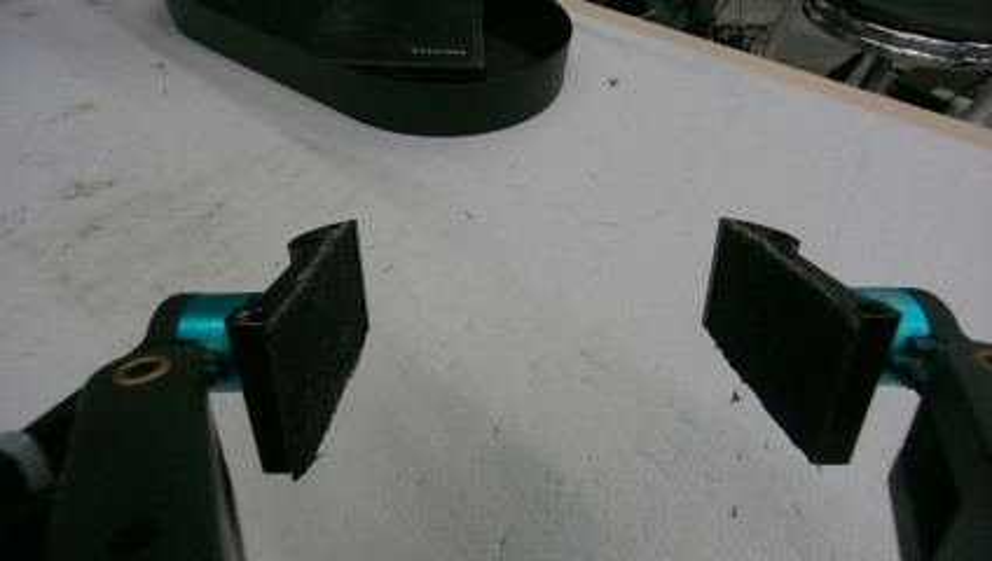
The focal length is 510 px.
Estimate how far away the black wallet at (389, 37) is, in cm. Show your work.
True size ~ 10.5 cm
Opposite edges: (310, 37), (483, 37)
Apparent size = 483 - 310 = 173 px
Distance from the camera = focal length * true size / apparent size = 510 * 10.5 / 173 = 31.0 cm
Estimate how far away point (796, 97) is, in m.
0.31
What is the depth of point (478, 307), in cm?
19.3
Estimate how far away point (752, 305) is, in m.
0.10
